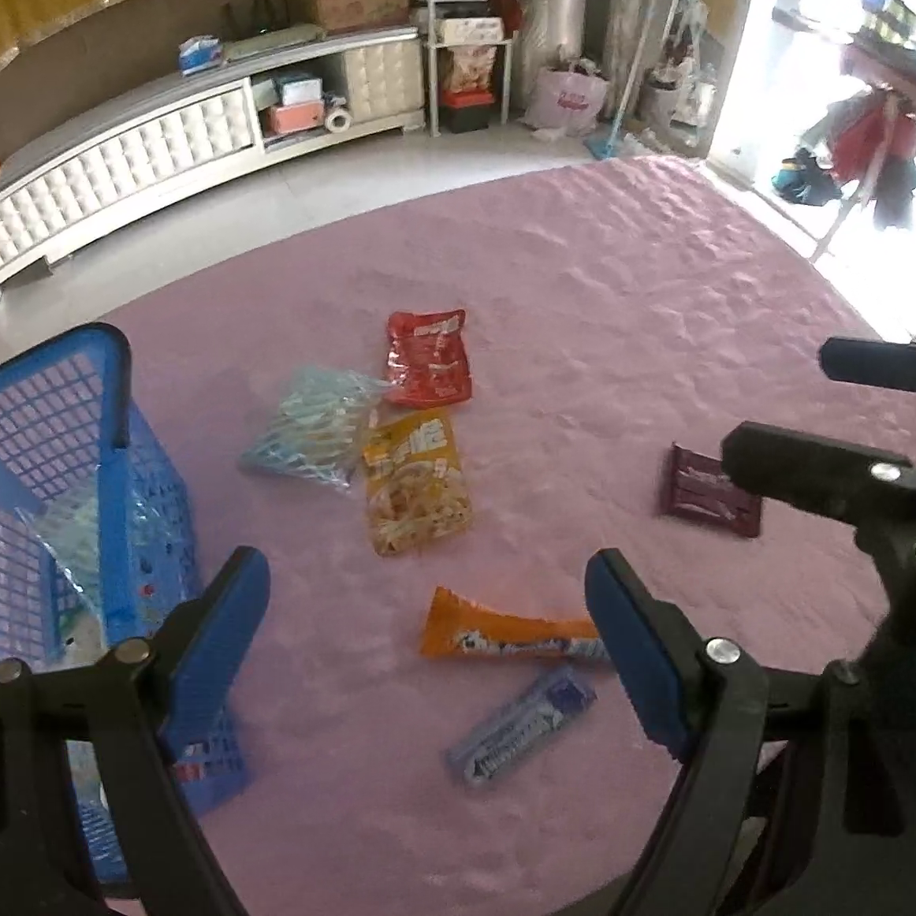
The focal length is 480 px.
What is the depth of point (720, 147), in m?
1.33
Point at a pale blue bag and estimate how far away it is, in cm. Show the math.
Pixel: (310, 435)
Endpoints: (276, 411), (367, 440)
Apparent span = sqrt((367 - 276)^2 + (440 - 411)^2) = 96 px
Real span: about 6.1 cm
Depth = focal length * real span / apparent span = 480 * 6.1 / 96 = 30.5 cm
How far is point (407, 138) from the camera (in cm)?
149.6
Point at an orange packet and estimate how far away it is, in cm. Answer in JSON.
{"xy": [496, 634], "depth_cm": 22.5}
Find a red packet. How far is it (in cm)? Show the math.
Pixel: (430, 358)
Endpoints: (387, 361), (467, 357)
Apparent span = sqrt((467 - 387)^2 + (361 - 357)^2) = 80 px
Real span: about 5.8 cm
Depth = focal length * real span / apparent span = 480 * 5.8 / 80 = 34.8 cm
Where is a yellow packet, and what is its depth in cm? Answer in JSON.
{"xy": [412, 484], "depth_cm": 28.7}
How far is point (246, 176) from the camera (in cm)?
140.5
